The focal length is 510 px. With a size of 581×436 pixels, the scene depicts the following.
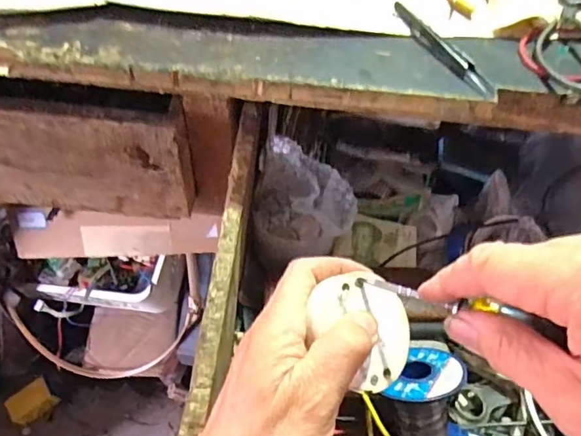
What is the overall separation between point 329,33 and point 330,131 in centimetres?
12.3

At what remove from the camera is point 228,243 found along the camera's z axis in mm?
371

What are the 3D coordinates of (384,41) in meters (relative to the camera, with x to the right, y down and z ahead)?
(0.069, -0.129, 0.375)

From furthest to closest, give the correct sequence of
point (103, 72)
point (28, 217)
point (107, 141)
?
point (28, 217), point (107, 141), point (103, 72)

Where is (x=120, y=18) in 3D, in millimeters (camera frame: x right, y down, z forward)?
(-125, -146, 369)

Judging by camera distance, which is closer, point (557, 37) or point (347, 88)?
point (347, 88)

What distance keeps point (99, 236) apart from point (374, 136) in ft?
1.563

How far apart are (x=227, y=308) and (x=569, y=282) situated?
0.229 meters

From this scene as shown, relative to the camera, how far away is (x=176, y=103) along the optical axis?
44.3 centimetres

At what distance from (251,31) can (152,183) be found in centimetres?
17.8

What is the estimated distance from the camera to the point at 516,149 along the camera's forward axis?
1.658ft

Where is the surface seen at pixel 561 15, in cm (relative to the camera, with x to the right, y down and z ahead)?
(19.9, -15.0, 38.0)

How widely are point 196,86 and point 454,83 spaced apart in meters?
0.176

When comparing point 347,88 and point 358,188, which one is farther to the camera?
point 358,188

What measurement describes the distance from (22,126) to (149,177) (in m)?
0.112

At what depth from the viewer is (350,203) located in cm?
41.4

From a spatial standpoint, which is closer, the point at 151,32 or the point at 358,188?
the point at 151,32

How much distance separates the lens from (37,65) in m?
0.347

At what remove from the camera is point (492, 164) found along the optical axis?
50.8 centimetres

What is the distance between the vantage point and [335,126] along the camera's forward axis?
1.602ft

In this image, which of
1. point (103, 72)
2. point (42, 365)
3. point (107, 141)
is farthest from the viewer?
point (42, 365)

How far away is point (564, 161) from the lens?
0.475 meters

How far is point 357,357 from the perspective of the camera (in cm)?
24.4
